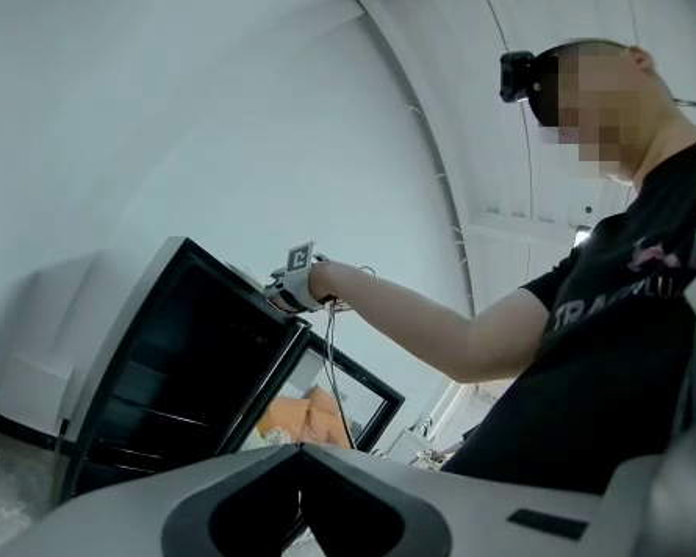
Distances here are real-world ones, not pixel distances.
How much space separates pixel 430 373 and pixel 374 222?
2359 millimetres

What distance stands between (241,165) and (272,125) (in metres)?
0.24

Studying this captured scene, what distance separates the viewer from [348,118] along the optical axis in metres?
1.23

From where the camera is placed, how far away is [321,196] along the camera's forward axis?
1.19 metres

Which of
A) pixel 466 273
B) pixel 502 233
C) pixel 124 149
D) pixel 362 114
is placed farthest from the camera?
pixel 466 273

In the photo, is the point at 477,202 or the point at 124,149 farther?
the point at 477,202

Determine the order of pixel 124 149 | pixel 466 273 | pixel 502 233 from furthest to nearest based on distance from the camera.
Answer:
pixel 466 273, pixel 502 233, pixel 124 149

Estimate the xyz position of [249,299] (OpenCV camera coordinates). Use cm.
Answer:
(-21.6, 4.2, 48.9)

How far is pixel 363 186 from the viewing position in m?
1.40

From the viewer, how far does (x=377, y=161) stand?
4.762ft

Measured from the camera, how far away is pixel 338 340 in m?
1.47

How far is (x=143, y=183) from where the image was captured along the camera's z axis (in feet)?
1.94

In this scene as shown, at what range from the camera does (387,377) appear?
6.745 ft

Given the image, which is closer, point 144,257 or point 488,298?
point 144,257

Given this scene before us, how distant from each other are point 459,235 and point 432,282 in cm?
64.3

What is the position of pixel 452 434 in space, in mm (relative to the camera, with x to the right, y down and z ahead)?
(2297, 3034, 4137)

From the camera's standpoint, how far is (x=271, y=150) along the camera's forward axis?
3.121 feet

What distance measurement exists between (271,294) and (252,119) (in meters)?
0.86

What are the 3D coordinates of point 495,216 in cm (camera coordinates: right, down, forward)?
(134.4, -59.1, 210.0)

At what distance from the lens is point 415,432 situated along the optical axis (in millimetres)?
3009

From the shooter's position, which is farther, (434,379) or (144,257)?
(434,379)

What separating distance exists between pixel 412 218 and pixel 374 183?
48.3cm

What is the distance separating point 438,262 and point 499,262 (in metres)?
0.95
